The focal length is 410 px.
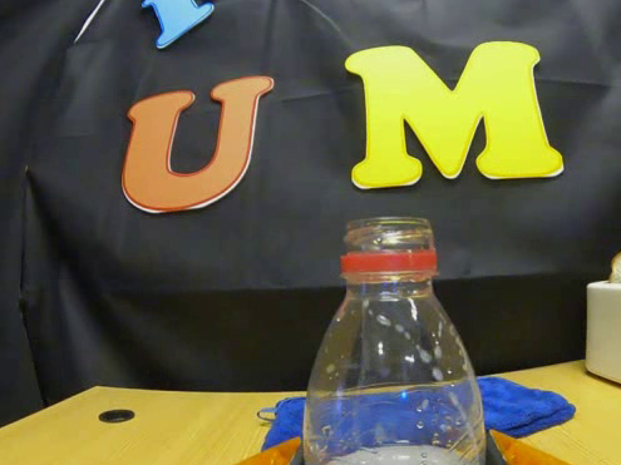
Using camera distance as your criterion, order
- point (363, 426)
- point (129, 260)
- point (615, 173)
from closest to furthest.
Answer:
point (363, 426) → point (615, 173) → point (129, 260)

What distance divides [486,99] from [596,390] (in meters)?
0.517

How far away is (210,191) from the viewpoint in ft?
2.039

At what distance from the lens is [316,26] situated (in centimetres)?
66.0

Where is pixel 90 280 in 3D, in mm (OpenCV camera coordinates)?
(-399, 81, 632)

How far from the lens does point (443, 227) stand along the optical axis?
1.778 ft

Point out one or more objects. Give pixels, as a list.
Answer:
- uncapped clear water bottle (393, 407)

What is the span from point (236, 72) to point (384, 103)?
0.292 metres

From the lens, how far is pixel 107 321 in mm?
621

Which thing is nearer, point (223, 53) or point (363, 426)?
point (363, 426)

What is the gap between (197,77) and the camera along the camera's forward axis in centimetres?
69.7

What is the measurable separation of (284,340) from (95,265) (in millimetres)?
370

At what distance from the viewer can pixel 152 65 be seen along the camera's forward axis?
0.731 m

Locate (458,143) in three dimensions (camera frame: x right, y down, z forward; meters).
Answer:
(0.217, -0.158, 0.559)

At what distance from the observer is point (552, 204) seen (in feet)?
1.678

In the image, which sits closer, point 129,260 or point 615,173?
point 615,173

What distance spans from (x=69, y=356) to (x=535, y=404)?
756 mm

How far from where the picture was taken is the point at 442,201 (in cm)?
55.0
